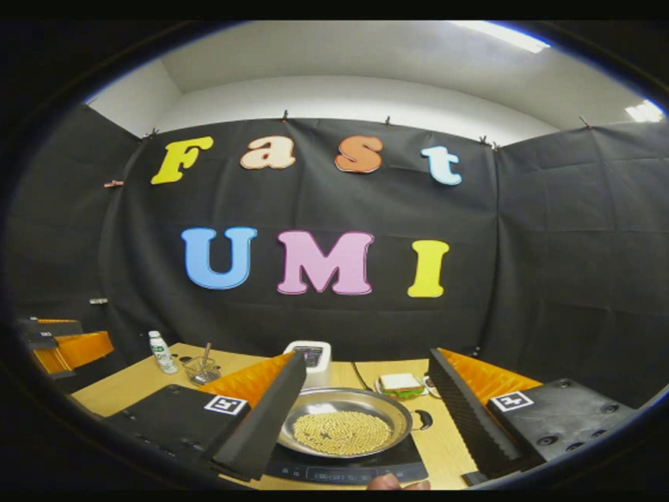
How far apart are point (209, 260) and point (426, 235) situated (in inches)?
35.47

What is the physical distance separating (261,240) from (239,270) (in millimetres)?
164

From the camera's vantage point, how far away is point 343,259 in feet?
2.87

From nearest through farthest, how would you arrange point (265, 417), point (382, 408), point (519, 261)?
point (265, 417), point (382, 408), point (519, 261)

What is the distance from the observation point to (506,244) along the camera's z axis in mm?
845

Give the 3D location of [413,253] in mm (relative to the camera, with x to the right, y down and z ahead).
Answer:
(308, 9, 884)

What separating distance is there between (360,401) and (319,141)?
1.05m

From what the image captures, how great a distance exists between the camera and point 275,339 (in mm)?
864

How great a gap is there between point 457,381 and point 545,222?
100.8cm

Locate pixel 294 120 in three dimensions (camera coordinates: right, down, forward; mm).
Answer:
(-211, -695, 887)

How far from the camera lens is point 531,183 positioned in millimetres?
695

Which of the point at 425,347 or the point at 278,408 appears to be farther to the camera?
the point at 425,347

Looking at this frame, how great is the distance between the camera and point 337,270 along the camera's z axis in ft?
2.87

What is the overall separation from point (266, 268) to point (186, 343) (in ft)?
2.13

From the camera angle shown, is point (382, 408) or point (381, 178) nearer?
point (382, 408)

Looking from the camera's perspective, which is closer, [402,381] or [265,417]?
[265,417]

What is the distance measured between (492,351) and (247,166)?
58.07 inches

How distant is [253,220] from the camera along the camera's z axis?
2.874ft

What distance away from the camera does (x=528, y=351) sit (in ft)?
2.05

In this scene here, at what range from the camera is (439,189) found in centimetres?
90.0

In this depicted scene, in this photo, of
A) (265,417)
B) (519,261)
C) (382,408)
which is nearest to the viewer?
(265,417)

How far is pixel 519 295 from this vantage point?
0.75 m

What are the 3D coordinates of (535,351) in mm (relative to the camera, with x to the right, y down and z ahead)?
(839, 459, 588)
